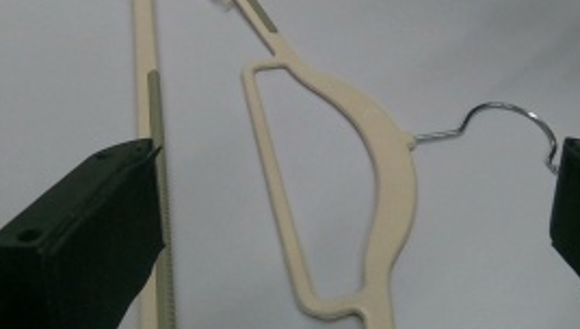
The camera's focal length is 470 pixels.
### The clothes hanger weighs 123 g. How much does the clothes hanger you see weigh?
123 g

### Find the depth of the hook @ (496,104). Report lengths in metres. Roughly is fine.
0.26 metres

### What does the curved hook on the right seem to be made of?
It seems to be made of shiny metal.

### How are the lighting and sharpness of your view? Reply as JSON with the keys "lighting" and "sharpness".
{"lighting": "dim", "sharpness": "slightly soft"}

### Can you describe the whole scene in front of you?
A cream clothes hanger with a silver hook lies on a plain, pale surface, and part of it runs out of view. My dark gripper fingers show at the left and right edges of the view.

